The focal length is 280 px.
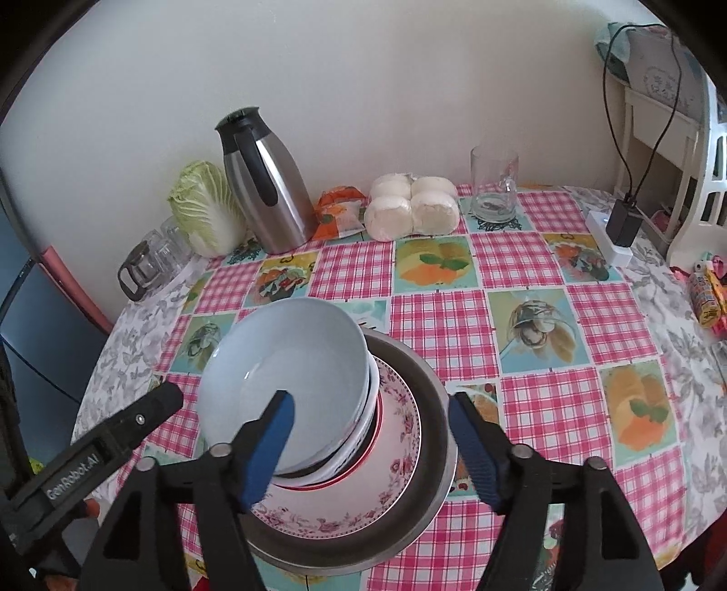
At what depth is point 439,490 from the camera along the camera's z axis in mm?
166

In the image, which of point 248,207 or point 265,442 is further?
point 248,207

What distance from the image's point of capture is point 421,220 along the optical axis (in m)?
0.400

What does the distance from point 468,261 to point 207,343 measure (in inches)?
16.52

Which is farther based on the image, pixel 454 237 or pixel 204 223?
pixel 204 223

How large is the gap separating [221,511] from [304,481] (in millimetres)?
89

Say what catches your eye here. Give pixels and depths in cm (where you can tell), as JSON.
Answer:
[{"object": "orange packet", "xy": [338, 211], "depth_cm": 45.4}, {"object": "cabbage", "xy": [204, 209], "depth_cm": 43.3}, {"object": "glass mug", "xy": [495, 188]}, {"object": "light blue bowl", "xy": [286, 377], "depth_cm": 17.1}, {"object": "metal basin", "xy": [435, 409], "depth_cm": 21.0}, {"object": "pink floral plate", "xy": [400, 454], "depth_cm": 20.7}]

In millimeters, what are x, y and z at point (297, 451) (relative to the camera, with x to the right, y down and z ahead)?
(-36, 66, 125)

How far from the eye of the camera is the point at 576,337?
265 millimetres

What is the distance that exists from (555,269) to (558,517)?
1.030 feet

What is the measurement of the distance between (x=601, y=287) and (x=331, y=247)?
1.432 ft

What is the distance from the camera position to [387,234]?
42.2 cm

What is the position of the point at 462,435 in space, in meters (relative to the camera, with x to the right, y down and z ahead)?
(0.034, 0.041, 0.090)

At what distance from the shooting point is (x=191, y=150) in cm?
48.5

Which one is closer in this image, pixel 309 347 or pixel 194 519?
pixel 309 347

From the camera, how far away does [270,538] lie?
0.542 feet

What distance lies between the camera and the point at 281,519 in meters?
0.178

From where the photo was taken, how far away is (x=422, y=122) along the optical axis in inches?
17.53
